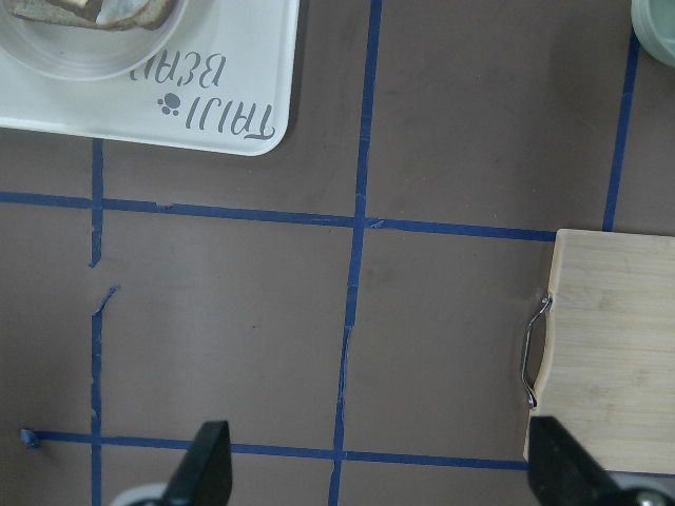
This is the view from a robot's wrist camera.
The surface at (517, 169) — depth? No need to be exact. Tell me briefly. Close to 18 in.
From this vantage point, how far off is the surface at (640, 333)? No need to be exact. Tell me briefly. I'd say 18 in.
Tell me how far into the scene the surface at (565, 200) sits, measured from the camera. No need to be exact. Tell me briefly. 18 in or so.
